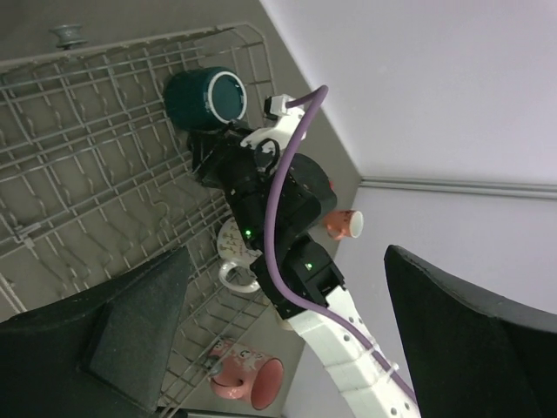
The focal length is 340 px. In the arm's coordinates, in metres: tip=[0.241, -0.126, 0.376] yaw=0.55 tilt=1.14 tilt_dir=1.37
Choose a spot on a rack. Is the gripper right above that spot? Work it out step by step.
Rack: at (87, 157)
Spot straight below the gripper: (4, 202)
Gap right in the image ≈ 0.087 m
Gap up in the image ≈ 0.049 m
Image right, in the arm's axes = (cos(yaw), sin(yaw)) = (cos(0.55), sin(0.55)) = (0.853, 0.523)
Image up, in the arm's axes = (-sin(yaw), cos(yaw)) = (-0.523, 0.853)
Move = gap right · image right + gap up · image up = 0.087 · (0.853, 0.523) + 0.049 · (-0.523, 0.853) = (0.049, 0.087) m
Target = tip + move = (0.241, -0.126) + (0.049, 0.087) = (0.290, -0.039) m
Length of the move = √(0.049² + 0.087²) = 0.100 m
Lined up (within 0.02 m)? 0.100 ≥ 0.02, so no
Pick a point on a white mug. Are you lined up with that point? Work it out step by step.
White mug: at (237, 248)
Spot straight below the gripper: (4, 202)
Gap right in the image ≈ 0.291 m
Gap up in the image ≈ -0.103 m
Image right, in the arm's axes = (cos(yaw), sin(yaw)) = (cos(0.55), sin(0.55)) = (0.853, 0.523)
Image up, in the arm's axes = (-sin(yaw), cos(yaw)) = (-0.523, 0.853)
Move = gap right · image right + gap up · image up = 0.291 · (0.853, 0.523) + (-0.103) · (-0.523, 0.853) = (0.302, 0.064) m
Target = tip + move = (0.241, -0.126) + (0.302, 0.064) = (0.543, -0.062) m
Length of the move = √(0.302² + 0.064²) = 0.309 m
Lined up (within 0.02 m)? 0.309 ≥ 0.02, so no
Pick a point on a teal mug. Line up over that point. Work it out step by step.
Teal mug: at (204, 98)
Spot straight below the gripper: (4, 202)
Gap right in the image ≈ 0.199 m
Gap up in the image ≈ 0.123 m
Image right, in the arm's axes = (cos(yaw), sin(yaw)) = (cos(0.55), sin(0.55)) = (0.853, 0.523)
Image up, in the arm's axes = (-sin(yaw), cos(yaw)) = (-0.523, 0.853)
Move = gap right · image right + gap up · image up = 0.199 · (0.853, 0.523) + 0.123 · (-0.523, 0.853) = (0.105, 0.209) m
Target = tip + move = (0.241, -0.126) + (0.105, 0.209) = (0.346, 0.083) m
Length of the move = √(0.105² + 0.209²) = 0.234 m
Lined up to begin with (within 0.02 m)? 0.234 ≥ 0.02, so no
